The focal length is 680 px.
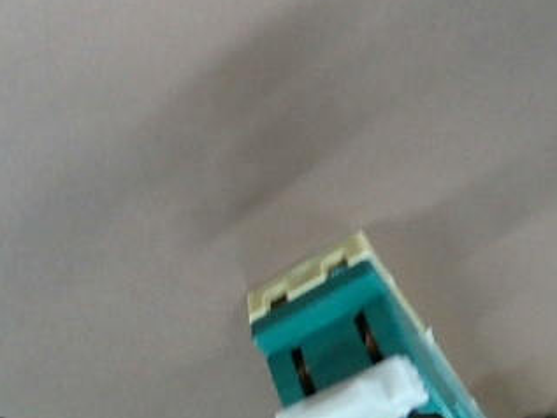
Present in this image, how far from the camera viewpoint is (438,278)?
0.760 feet

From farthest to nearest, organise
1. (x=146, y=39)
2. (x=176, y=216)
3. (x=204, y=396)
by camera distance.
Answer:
1. (x=204, y=396)
2. (x=176, y=216)
3. (x=146, y=39)

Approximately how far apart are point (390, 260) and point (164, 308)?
0.255 ft

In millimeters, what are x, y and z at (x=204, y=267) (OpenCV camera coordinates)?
(-24, 19, 224)

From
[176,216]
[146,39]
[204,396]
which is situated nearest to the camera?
[146,39]

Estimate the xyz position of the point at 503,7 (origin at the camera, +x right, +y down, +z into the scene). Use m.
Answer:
(0.064, -0.057, 0.192)

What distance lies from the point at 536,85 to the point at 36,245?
163 mm

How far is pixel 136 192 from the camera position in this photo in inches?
8.30

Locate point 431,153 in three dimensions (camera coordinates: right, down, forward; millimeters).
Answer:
(47, -17, 211)

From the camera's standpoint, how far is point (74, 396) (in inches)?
9.70

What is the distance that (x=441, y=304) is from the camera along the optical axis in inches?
9.31

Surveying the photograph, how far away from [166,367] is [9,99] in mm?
108

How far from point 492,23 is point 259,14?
0.067 metres

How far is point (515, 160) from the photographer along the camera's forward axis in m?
0.214

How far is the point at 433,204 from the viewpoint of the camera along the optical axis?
21.9 centimetres

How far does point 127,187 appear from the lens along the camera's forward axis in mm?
210

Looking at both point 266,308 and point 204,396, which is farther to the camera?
point 204,396

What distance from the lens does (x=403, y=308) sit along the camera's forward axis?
0.725ft

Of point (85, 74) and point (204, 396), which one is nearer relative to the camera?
point (85, 74)

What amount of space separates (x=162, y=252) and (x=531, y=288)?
12.5 centimetres

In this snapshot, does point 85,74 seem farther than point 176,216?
No

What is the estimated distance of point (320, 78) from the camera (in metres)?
0.198

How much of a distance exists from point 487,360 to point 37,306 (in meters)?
0.159
